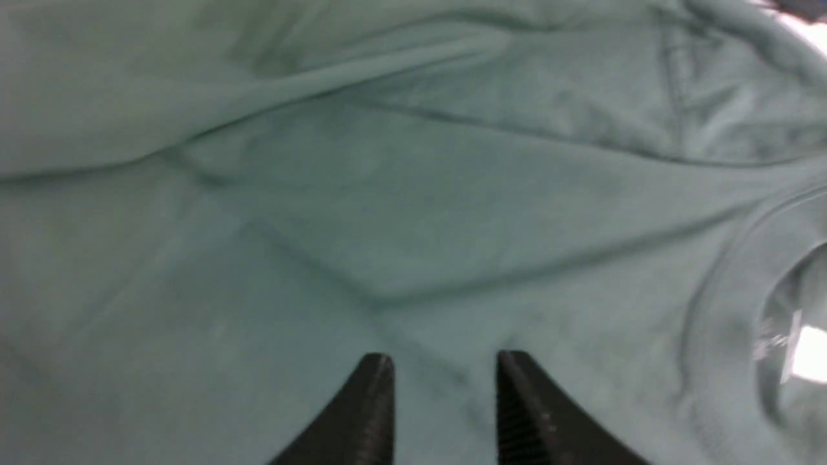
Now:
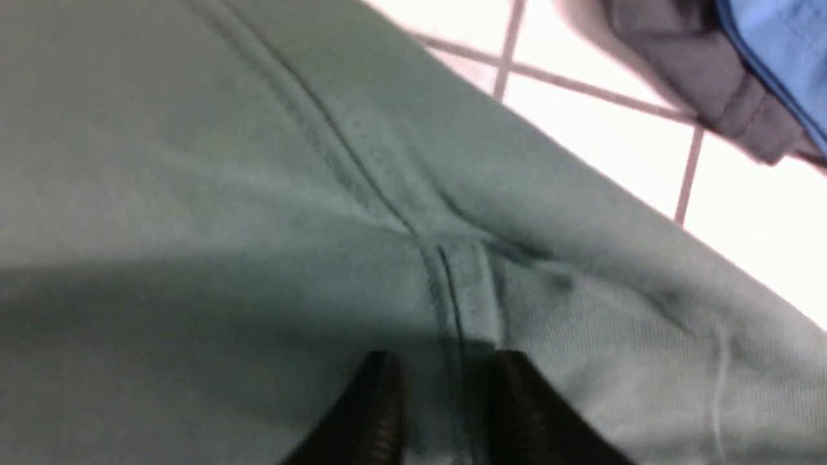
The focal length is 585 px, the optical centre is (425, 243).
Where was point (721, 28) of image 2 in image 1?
out of view
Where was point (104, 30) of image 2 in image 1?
out of view
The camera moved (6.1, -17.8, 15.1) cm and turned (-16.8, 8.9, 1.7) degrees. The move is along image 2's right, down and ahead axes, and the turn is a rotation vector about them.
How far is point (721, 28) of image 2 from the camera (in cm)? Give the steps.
Match in image 1: out of view, so can't triangulate
Depth by eye ≈ 13.1 cm
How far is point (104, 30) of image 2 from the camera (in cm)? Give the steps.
Match in image 1: out of view, so can't triangulate
Depth by eye ≈ 11.6 cm
